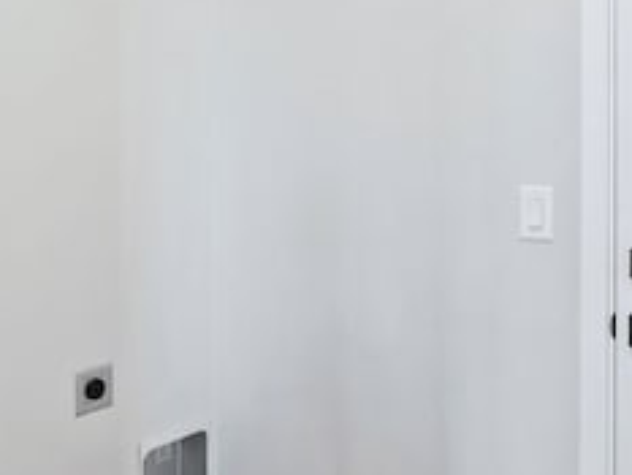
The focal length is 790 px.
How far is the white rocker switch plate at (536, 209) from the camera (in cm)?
178.6
